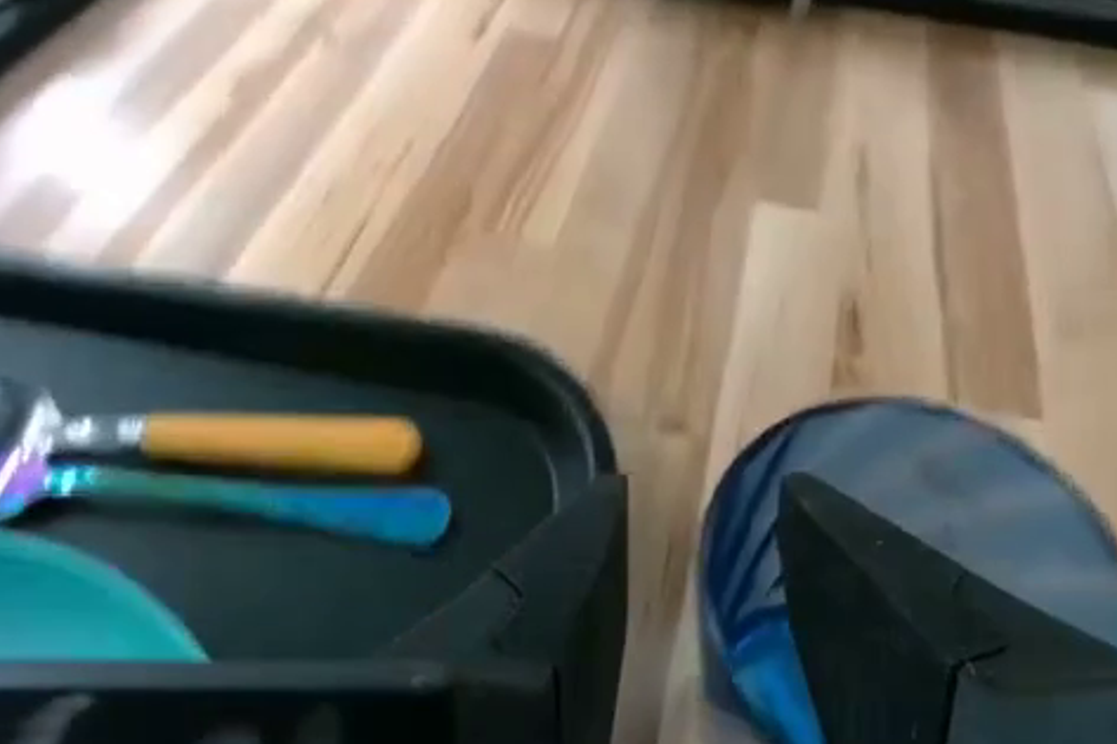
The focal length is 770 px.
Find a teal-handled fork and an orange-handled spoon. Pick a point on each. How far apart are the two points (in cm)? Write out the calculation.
Teal-handled fork: at (319, 508), depth ≈ 27.1 cm
Orange-handled spoon: at (279, 440), depth ≈ 27.9 cm
Offset across the image ≈ 3.0 cm
Depth offset = 27.9 − 27.1 = 0.8 cm
Straight-line distance = √(offset across the image² + depth offset²) = √(3.0² + 0.8²) = 3.1 cm
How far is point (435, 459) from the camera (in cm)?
28.7
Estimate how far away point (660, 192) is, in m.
0.383
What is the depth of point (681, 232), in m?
0.367
